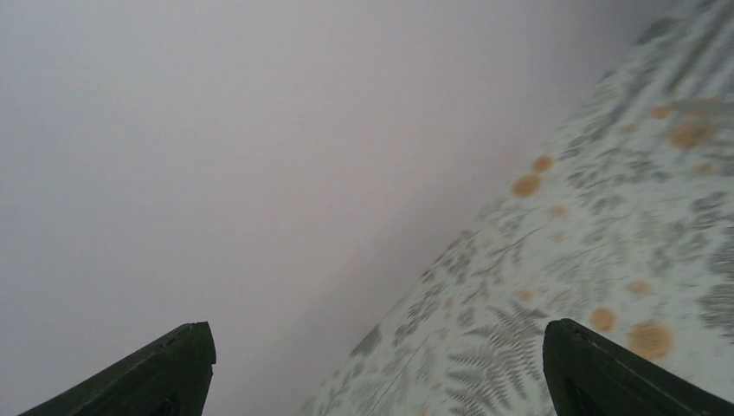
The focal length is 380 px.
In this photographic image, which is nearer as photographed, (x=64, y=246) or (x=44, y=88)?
(x=44, y=88)

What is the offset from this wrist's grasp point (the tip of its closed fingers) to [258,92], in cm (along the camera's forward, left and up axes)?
(27.2, 11.0, 14.7)

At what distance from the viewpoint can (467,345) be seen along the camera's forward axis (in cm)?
42.3

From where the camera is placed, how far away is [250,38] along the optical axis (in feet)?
1.145

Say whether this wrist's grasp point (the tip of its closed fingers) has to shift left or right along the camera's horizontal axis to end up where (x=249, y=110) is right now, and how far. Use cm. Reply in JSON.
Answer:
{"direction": "left", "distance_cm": 12.0}

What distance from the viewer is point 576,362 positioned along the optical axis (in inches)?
3.09

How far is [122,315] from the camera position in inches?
15.30

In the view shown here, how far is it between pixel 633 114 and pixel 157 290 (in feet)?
1.977

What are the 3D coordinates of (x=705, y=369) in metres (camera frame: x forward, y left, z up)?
(0.286, -0.259, -0.125)

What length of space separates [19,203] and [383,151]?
1.152 feet

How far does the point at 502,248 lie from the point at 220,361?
0.377 metres

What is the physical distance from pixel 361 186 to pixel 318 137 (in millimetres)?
81

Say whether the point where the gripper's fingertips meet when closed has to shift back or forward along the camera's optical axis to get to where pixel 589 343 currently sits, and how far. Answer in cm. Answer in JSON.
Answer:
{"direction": "back", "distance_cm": 2.0}

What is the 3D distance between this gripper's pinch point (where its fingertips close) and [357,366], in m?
0.452

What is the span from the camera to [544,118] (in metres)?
0.529

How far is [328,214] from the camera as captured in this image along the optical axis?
1.462ft

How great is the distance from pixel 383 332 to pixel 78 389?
1.576 ft

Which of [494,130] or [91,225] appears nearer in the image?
[91,225]

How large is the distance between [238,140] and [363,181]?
0.150m

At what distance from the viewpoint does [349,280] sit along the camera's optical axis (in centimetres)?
49.1

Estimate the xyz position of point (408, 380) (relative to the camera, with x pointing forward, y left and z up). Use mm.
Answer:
(446, -47, -207)

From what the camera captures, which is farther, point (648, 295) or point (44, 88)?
point (648, 295)

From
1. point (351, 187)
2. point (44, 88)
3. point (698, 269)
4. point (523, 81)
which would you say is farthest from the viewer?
point (523, 81)

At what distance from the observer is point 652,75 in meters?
0.489

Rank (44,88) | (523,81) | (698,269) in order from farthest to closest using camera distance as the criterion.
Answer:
(523,81) → (698,269) → (44,88)

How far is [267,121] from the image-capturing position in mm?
380

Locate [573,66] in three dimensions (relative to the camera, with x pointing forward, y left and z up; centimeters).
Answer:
(51.9, -28.6, 19.6)
